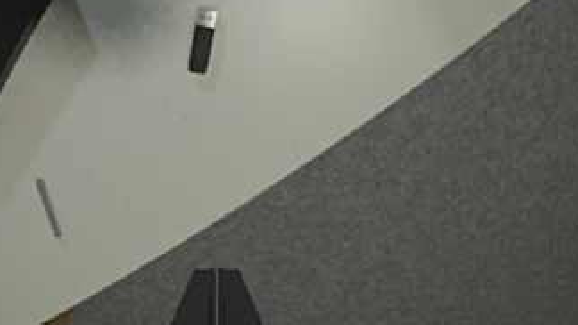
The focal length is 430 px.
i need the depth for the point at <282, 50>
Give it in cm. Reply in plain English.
The image puts the point at <282, 50> at a depth of 30.3 centimeters.
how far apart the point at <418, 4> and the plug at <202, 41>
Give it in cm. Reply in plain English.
The actual distance between the point at <418, 4> and the plug at <202, 41> is close to 16.3 centimeters.
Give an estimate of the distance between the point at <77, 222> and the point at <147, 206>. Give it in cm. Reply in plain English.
Straight-line distance, the point at <77, 222> to the point at <147, 206>: 7.4 centimeters.
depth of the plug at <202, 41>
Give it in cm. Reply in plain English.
The image puts the plug at <202, 41> at a depth of 28.4 centimeters.
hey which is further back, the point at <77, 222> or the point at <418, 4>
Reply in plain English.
Comparing how far the point at <77, 222> and the point at <418, 4> are from the camera, the farther is the point at <77, 222>.
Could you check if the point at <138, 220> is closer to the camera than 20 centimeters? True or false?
False.
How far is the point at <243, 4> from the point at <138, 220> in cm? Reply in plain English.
As the crow flies, the point at <243, 4> to the point at <138, 220> is 21.3 centimeters.
